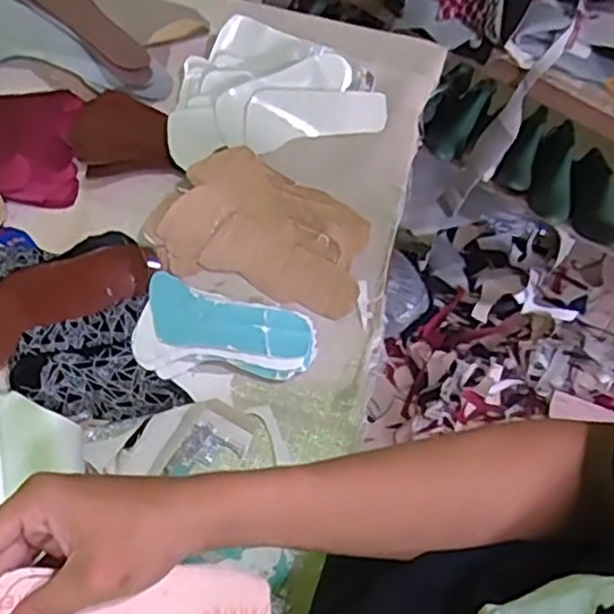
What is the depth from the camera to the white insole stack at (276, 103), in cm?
79.9
